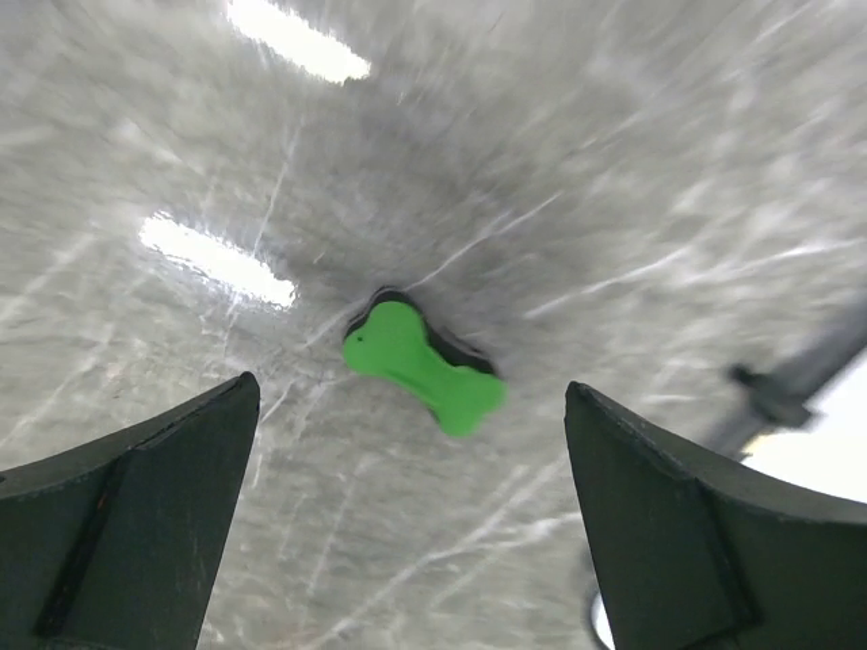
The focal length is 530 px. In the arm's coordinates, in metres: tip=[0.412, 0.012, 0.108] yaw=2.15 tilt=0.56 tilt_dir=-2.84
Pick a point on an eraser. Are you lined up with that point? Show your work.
Eraser: at (423, 369)
Spot straight below the gripper: (388, 310)
Offset right in the image: about 0.015 m
Offset up in the image: about -0.026 m
Image right, in the arm's axes = (cos(yaw), sin(yaw)) = (cos(2.15), sin(2.15)) = (-0.547, 0.837)
Image up, in the arm's axes = (-sin(yaw), cos(yaw)) = (-0.837, -0.547)
Move = offset right * image right + offset up * image up = 0.015 * (-0.547, 0.837) + (-0.026) * (-0.837, -0.547) = (0.014, 0.027) m
Target = tip + move = (0.412, 0.012) + (0.014, 0.027) = (0.426, 0.039) m
Distance to move = sqrt(0.014^2 + 0.027^2) = 0.030 m
Lined up (within 0.02 m)? 0.030 >= 0.02, so no
